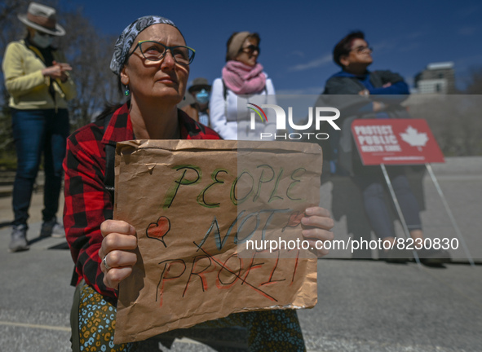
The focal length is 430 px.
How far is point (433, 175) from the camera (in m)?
2.120
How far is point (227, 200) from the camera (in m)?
0.986
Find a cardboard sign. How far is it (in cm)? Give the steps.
Position in the image: (212, 230)
Edges: (117, 305), (318, 147)
Apparent size = √((318 − 117)² + (305 − 147)²) = 256 px
Real size ≈ 58.4 cm
Depth = focal length × real size / apparent size = 430 × 58.4 / 256 = 98.1 cm
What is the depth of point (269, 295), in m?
1.017
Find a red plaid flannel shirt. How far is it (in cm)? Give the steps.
Position in the image: (95, 192)
Edges: (72, 283), (127, 107)
Apparent size = √((127 − 72)² + (283 − 107)²) = 184 px
Real size ≈ 46.5 cm
Depth = focal length × real size / apparent size = 430 × 46.5 / 184 = 108.7 cm
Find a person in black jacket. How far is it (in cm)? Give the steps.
Position in the image: (346, 159)
Edges: (346, 37), (404, 260)
Apparent size = √((404 − 346)² + (260 − 37)²) = 230 px
Real size ≈ 110.3 cm
Depth = focal length × real size / apparent size = 430 × 110.3 / 230 = 206.2 cm
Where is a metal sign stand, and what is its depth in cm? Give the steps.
Position in the image: (450, 214)
Edges: (426, 164), (473, 266)
Apparent size = √((473 − 426)² + (266 − 164)²) = 112 px
Real size ≈ 55.0 cm
Depth = focal length × real size / apparent size = 430 × 55.0 / 112 = 211.2 cm
